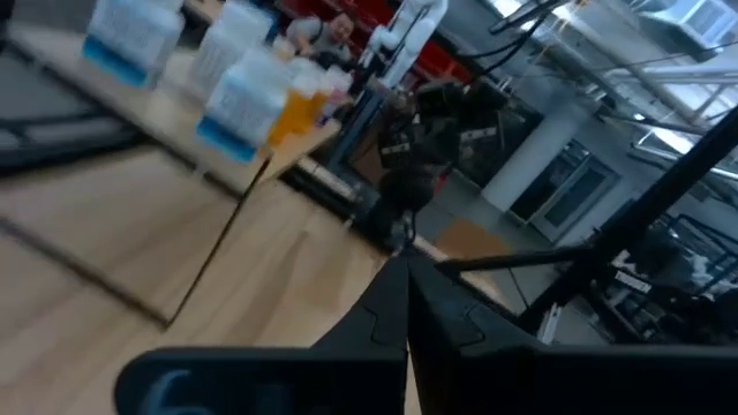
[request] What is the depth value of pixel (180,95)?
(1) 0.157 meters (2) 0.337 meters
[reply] (2)
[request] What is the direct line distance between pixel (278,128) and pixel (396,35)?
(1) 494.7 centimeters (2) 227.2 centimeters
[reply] (2)
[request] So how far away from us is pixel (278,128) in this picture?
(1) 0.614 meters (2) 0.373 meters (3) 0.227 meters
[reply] (2)
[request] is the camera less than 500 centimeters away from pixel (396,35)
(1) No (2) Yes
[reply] (2)
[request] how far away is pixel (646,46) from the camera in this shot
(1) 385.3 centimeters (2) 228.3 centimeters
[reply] (1)
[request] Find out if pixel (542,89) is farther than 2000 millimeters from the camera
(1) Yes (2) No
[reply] (1)
